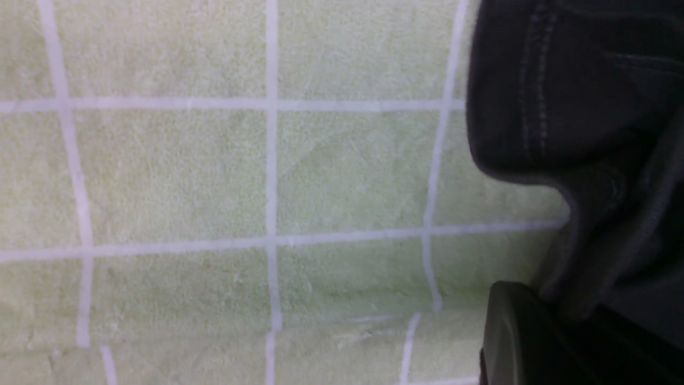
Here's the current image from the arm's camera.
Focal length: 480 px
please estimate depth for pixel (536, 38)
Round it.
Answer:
5 in.
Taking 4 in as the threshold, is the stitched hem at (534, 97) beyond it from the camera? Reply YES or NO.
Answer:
YES.
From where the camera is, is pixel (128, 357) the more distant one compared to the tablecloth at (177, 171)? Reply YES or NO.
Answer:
YES.
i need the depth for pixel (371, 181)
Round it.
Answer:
5 in.
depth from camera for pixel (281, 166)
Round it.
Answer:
5 in.
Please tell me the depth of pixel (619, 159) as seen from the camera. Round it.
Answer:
5 in.
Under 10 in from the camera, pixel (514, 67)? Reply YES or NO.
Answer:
YES.
